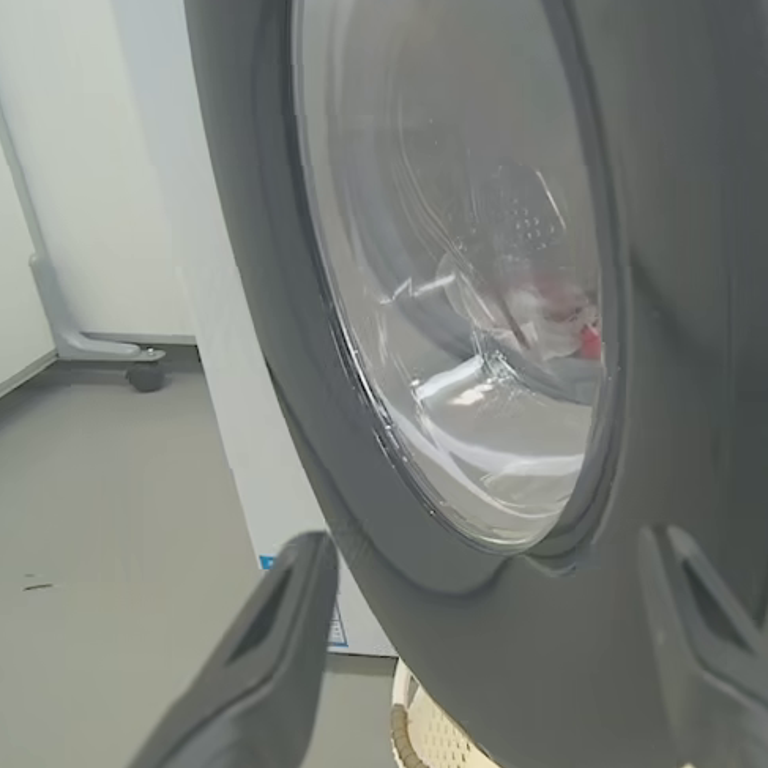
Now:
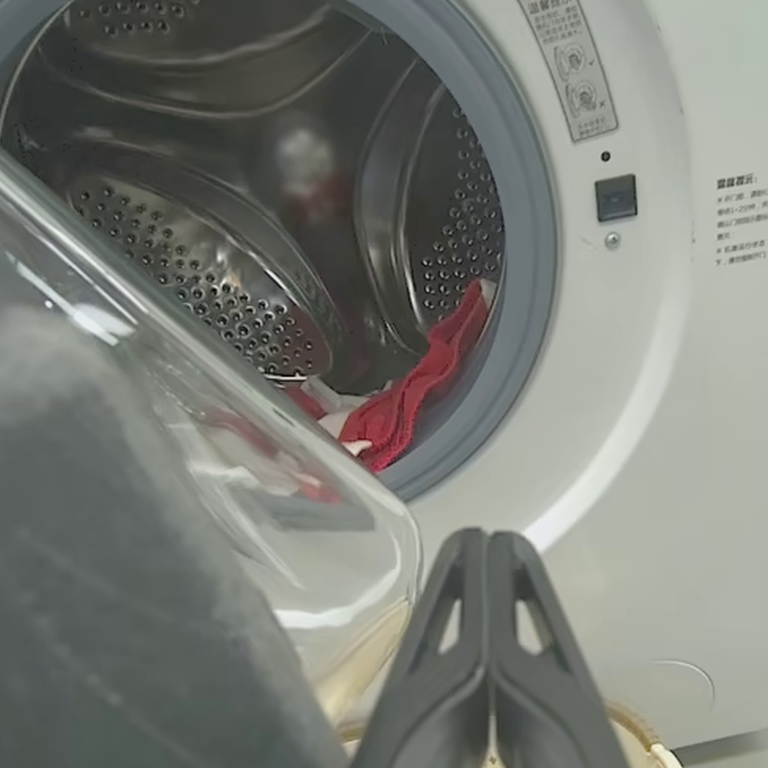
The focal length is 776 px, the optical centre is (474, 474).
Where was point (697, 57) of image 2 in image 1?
out of view
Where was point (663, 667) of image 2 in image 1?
out of view
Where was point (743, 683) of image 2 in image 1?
out of view
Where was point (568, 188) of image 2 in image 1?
out of view
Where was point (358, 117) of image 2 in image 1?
hidden
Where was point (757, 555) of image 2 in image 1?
out of view
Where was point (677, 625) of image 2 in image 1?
out of view
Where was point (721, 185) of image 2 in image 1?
out of view
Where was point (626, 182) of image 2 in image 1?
out of view
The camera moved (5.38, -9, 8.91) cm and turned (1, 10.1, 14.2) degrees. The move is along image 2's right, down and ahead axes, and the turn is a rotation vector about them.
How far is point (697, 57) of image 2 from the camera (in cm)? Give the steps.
Same point in image 1: out of view, so can't triangulate
Depth: about 35.0 cm
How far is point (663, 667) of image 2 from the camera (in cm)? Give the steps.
Same point in image 1: out of view, so can't triangulate
Depth: about 56.0 cm
